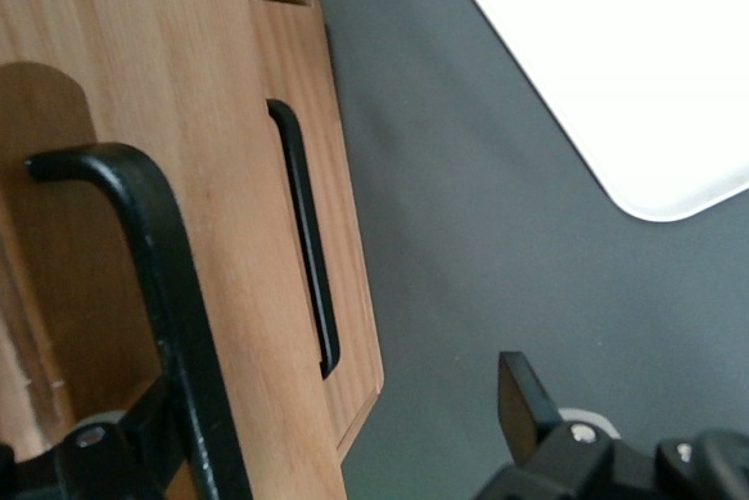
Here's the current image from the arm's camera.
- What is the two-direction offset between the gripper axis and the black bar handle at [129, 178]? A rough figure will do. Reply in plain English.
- About 48mm left and 61mm up.
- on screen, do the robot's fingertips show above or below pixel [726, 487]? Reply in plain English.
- The robot's fingertips appear above pixel [726, 487] in the picture.
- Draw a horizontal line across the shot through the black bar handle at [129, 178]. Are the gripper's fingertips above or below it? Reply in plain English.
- The gripper's fingertips appear below the black bar handle at [129, 178] in the shot.
